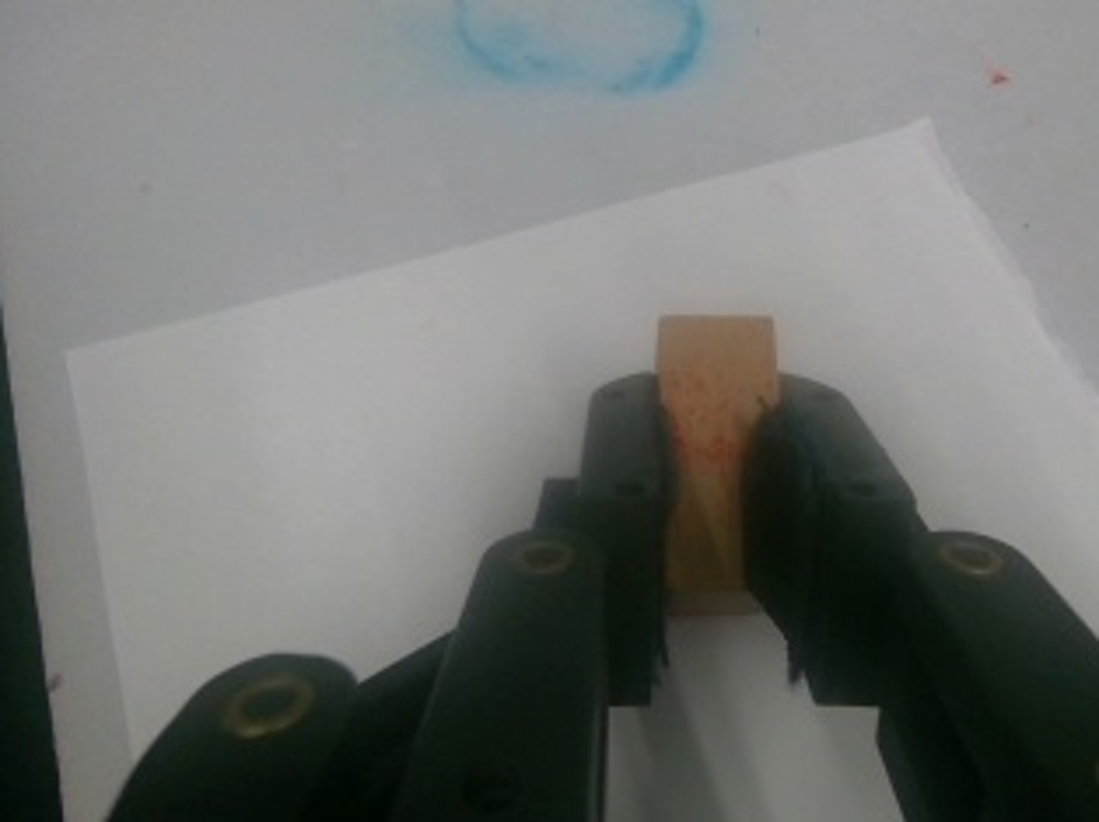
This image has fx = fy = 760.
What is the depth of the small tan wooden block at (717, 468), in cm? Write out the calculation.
Physical size ~ 3.7 cm
Endpoints: (717, 316), (717, 613)
Size in the image = 613 - 316 = 297 px
Distance from the camera = focal length * physical size / size in the image = 760 * 3.7 / 297 = 9.5 cm
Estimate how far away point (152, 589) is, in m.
0.10
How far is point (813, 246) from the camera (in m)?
0.13
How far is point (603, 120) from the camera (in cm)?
13.8
